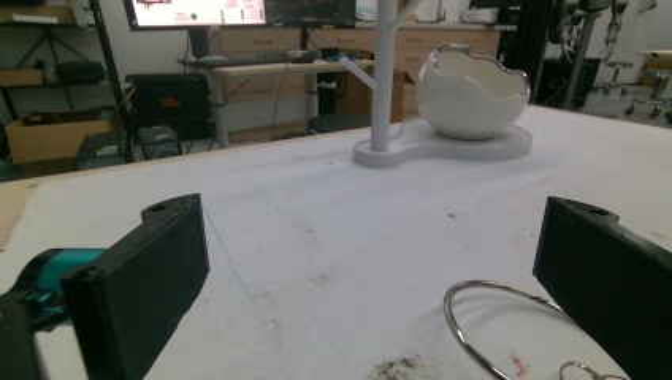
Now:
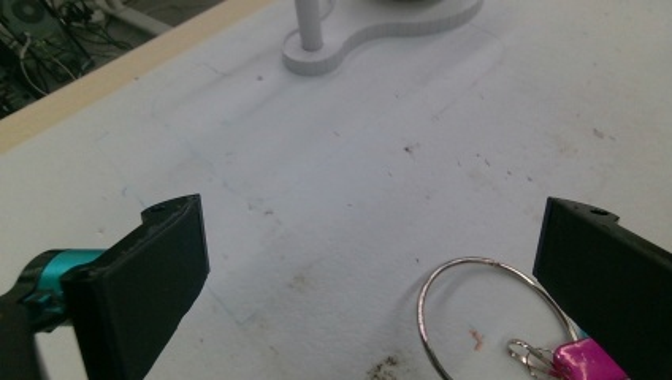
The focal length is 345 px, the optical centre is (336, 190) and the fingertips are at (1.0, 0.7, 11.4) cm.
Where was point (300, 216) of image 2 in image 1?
[338, 237]
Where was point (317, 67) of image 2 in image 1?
[380, 160]
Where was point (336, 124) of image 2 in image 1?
[388, 193]
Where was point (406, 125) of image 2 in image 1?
[452, 203]
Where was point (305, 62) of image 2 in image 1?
[370, 154]
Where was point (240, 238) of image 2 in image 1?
[276, 241]
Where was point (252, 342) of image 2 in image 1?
[256, 313]
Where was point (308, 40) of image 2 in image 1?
[376, 144]
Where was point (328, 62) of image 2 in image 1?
[390, 158]
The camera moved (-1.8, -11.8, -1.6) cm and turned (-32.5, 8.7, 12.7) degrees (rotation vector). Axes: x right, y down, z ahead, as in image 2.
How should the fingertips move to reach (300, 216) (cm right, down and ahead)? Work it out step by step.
In image 1: (338, 237)
Lens distortion: small
With the camera's turn undone = (338, 237) rotated by (32.5, -8.7, -12.7) degrees = (270, 36)
Parallax in y = 36 - 216 = -180 px
Pixels from centre = 36 - 190 = -154 px
Depth = (focal length * move down - pixels from centre * move ahead) / parallax = (345 * (-11.8) - (-154) * (-1.6)) / (-180) = (-4071 - 246.4) / (-180) = -4317.4 / (-180) = 24.0 cm
Right of the camera = (x - centre x) * depth / focal length = (300 - 336) * 24.0 / 345 = -2.5 cm
Down from the camera = (y - centre y) * depth / focal length = (216 - 190) * 24.0 / 345 = 1.8 cm
From the fingertips = (right, down, depth) - fingertips = (-2.5, 1.8, 24.0) - (1.0, 0.7, 11.4) = (-3.5, 1.1, 12.6) cm
If I closed now, would that point be between the fingertips? no
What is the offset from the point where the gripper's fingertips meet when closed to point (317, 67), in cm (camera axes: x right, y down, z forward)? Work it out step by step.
In image 1: (380, 160)
Lens distortion: small
With the camera's turn undone = (380, 160) rotated by (32.5, -8.7, -12.7) degrees = (295, -78)
Parallax in y = -78 - 67 = -145 px
Pixels from centre = -78 - 190 = -268 px
Depth = (focal length * move down - pixels from centre * move ahead) / parallax = (345 * (-11.8) - (-268) * (-1.6)) / (-145) = (-4071 - 428.8) / (-145) = -4499.8 / (-145) = 31.0 cm
Right of the camera = (x - centre x) * depth / focal length = (317 - 336) * 31.0 / 345 = -1.7 cm
Down from the camera = (y - centre y) * depth / focal length = (67 - 190) * 31.0 / 345 = -11.1 cm
From the fingertips = (right, down, depth) - fingertips = (-1.7, -11.1, 31.0) - (1.0, 0.7, 11.4) = (-2.7, -11.8, 19.6) cm
If I closed now, would that point be between the fingertips? no
